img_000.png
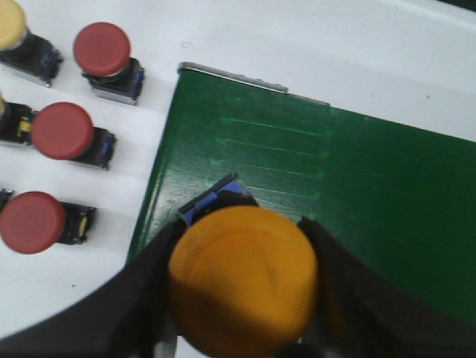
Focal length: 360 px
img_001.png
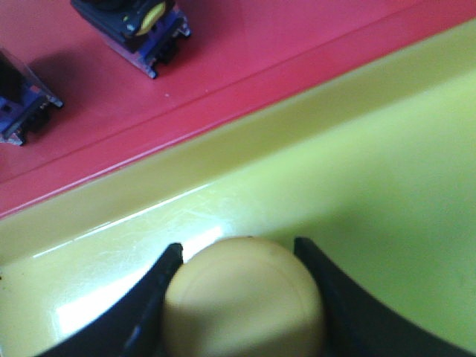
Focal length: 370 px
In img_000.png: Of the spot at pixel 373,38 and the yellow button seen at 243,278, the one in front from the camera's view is the yellow button seen at 243,278.
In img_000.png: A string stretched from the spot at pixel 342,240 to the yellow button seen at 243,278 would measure 17.7 cm.
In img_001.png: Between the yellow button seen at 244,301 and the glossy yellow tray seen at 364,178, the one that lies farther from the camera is the glossy yellow tray.
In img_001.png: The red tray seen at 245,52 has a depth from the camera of 17.8 cm.
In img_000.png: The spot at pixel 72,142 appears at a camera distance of 23.5 cm.
